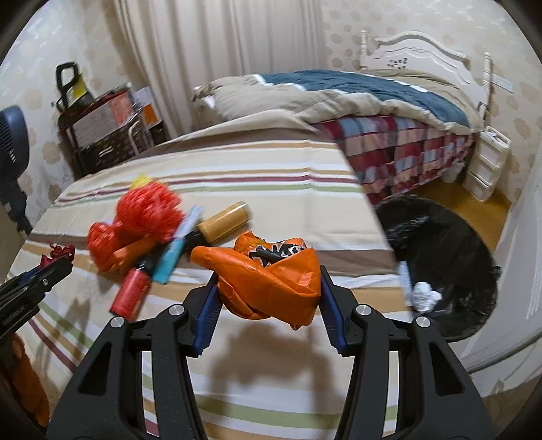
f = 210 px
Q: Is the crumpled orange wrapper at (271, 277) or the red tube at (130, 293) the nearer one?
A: the crumpled orange wrapper
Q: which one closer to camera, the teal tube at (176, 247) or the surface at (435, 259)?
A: the teal tube at (176, 247)
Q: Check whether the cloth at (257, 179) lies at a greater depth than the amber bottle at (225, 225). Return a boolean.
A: true
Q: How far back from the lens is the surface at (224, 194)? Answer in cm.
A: 26.6 centimeters
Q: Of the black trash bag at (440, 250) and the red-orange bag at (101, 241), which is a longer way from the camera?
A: the black trash bag
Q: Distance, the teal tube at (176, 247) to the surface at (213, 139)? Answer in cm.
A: 27.4 centimeters
